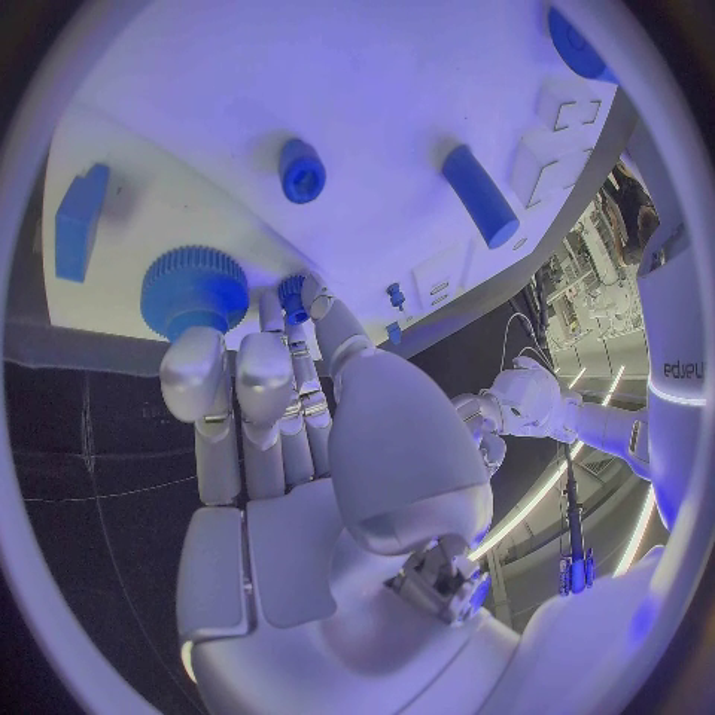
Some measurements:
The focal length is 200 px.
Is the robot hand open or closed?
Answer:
Partly closed, in a pinch
Estimate the camera's range to the round blue stud near 303,170.
Answer:
Roughly 4.5 centimeters
When you look at this photo, can you tell me which of the two, the smooth blue cylinder near 481,194 or the spot at pixel 219,323, is positioned farther away from the camera that took it?
Answer:
The spot at pixel 219,323
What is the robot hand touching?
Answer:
A small blue gear
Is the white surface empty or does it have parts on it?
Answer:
The white surface has several blue parts on it.
Depth check: is the spot at pixel 453,148 in front of the spot at pixel 441,355 from the camera's point of view? (yes/no)
Answer:
Yes
does the spot at pixel 450,365 sit further than 30 centimeters away from the lens
(yes/no)
Answer:
Yes
